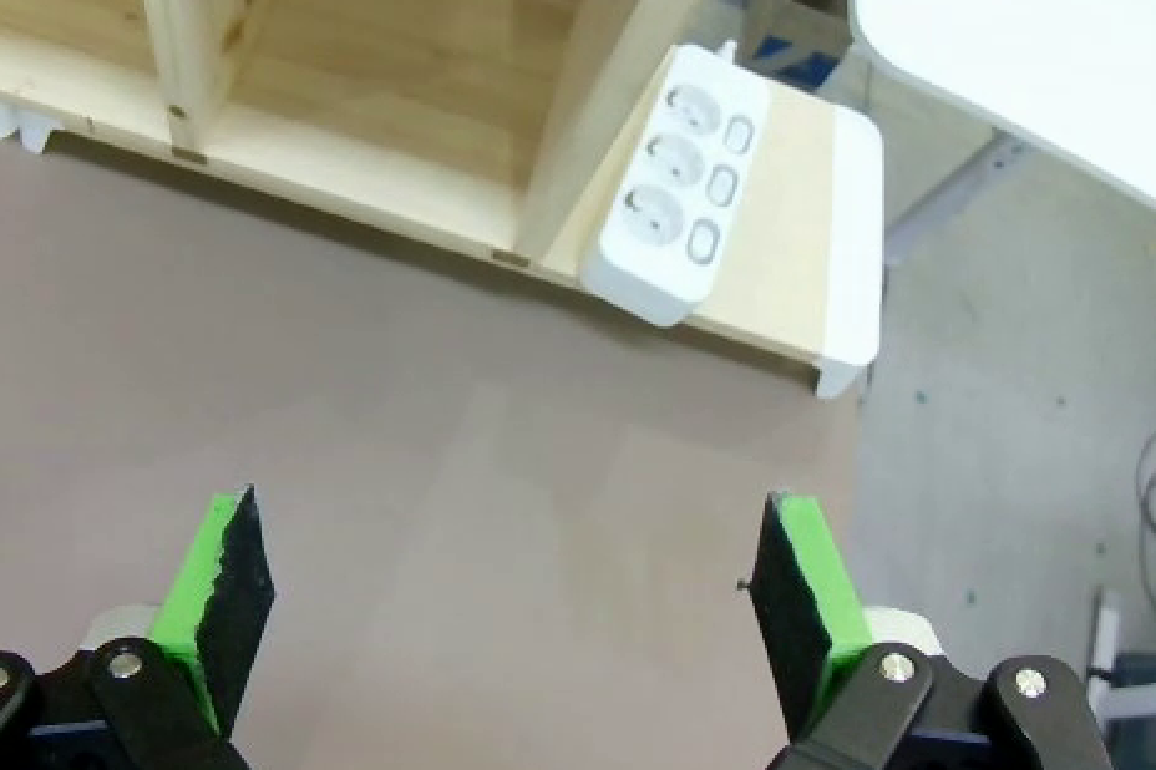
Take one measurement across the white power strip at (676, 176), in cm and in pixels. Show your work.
Real span ~ 6.9 cm
Opposite edges: (631, 157), (739, 203)
Span in pixels = sqrt((739 - 631)**2 + (203 - 157)**2) = 117 px
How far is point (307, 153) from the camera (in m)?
0.496
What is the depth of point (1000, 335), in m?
1.761
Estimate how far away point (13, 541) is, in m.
0.443
